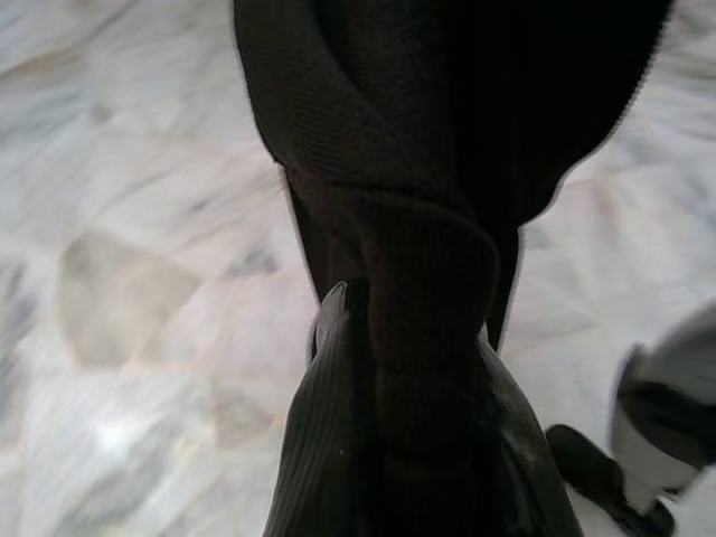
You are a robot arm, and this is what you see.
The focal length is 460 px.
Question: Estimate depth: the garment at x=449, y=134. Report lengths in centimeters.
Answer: approximately 6.4 cm

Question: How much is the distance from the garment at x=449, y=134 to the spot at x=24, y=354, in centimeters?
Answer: approximately 101.1 cm

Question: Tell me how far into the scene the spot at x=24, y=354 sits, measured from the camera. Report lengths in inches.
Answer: approximately 32.9 in

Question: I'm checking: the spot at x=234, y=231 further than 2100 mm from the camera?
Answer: no

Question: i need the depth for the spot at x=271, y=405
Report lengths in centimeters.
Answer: approximately 76.1 cm

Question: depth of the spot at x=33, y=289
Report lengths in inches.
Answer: approximately 35.5 in

